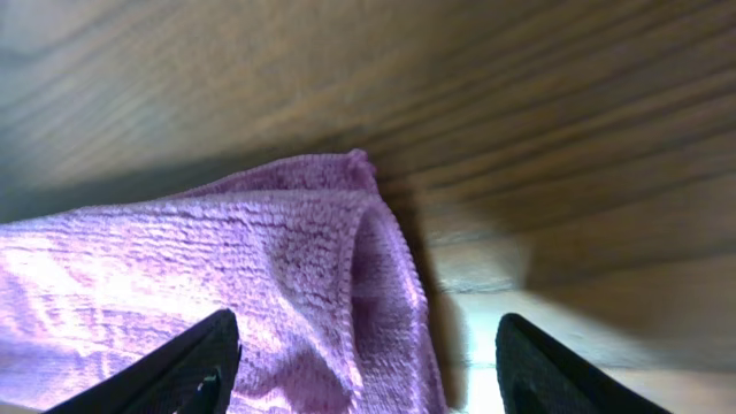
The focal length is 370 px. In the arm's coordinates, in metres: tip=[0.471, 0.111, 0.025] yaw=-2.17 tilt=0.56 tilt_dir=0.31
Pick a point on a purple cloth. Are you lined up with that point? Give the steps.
Purple cloth: at (274, 245)
Where the gripper would land: (399, 310)
Offset right in the picture ≈ -0.036 m
Offset up in the picture ≈ 0.020 m
Picture right, in the arm's axes = (cos(yaw), sin(yaw)) = (cos(-2.17), sin(-2.17)) = (-0.564, -0.826)
Picture up, in the arm's axes = (-sin(yaw), cos(yaw)) = (0.826, -0.564)
Move = offset right * picture right + offset up * picture up = -0.036 * (-0.564, -0.826) + 0.020 * (0.826, -0.564) = (0.037, 0.018) m
Target = tip + move = (0.471, 0.111) + (0.037, 0.018) = (0.508, 0.129) m
Length of the move = sqrt(0.037^2 + 0.018^2) = 0.041 m
Lined up (within 0.02 m)? 0.041 >= 0.02, so no
